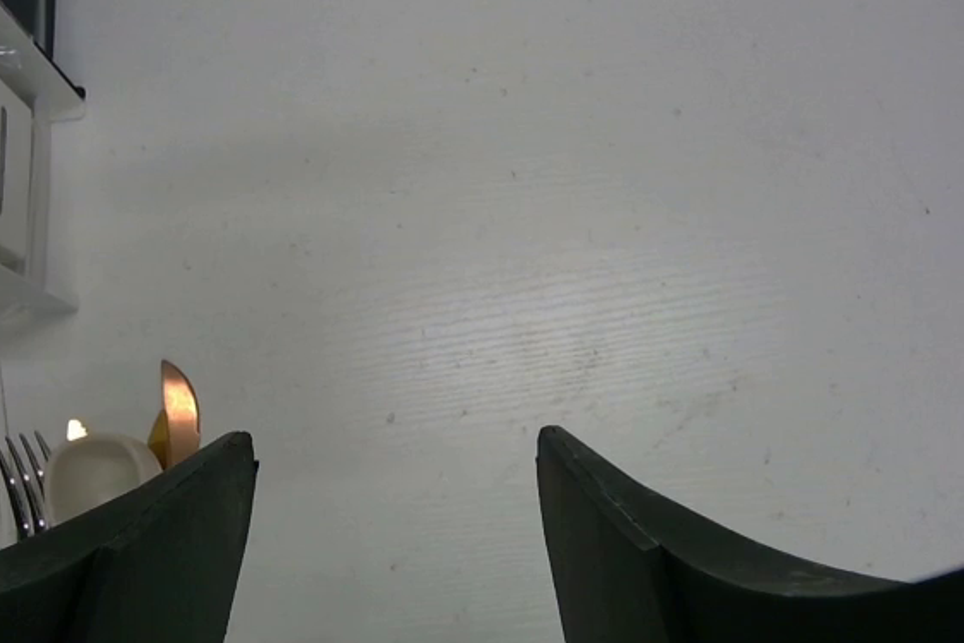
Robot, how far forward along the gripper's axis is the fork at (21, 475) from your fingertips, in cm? 7.1 centimeters
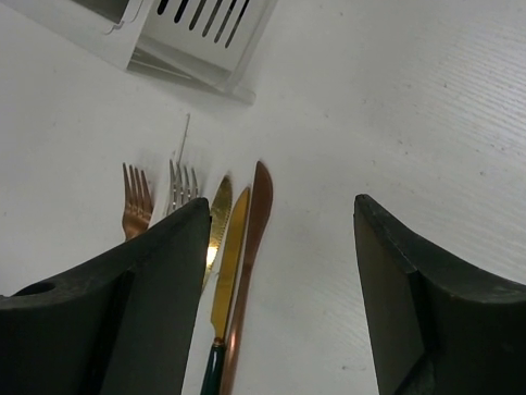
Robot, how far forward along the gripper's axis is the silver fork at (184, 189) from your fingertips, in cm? 10.3 centimeters
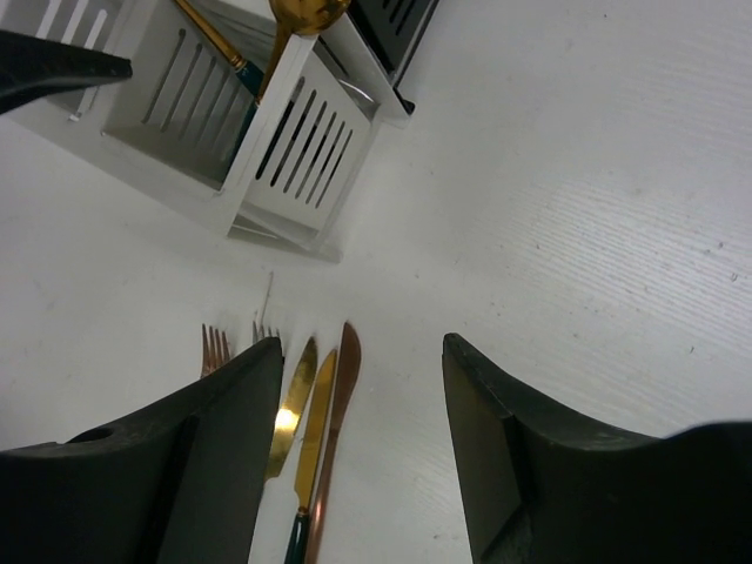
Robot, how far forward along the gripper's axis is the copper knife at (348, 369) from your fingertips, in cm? 7.7 centimeters
